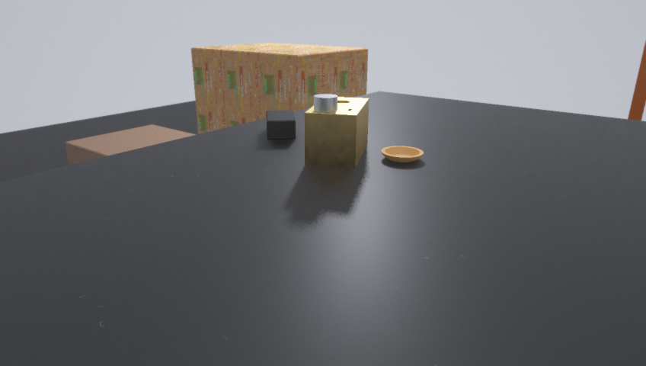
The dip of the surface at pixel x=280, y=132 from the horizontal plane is 90 degrees.
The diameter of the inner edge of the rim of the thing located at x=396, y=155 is 4.4 cm.
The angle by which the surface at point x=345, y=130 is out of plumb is 0 degrees.
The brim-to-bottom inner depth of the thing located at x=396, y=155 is 0.7 cm.
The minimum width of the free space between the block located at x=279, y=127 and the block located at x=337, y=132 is 4.3 cm.
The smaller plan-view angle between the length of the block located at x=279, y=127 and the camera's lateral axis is 83 degrees.
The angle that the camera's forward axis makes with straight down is 70 degrees.
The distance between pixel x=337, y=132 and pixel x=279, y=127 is 15.2 cm.
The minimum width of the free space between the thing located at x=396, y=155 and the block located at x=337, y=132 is 2.5 cm.
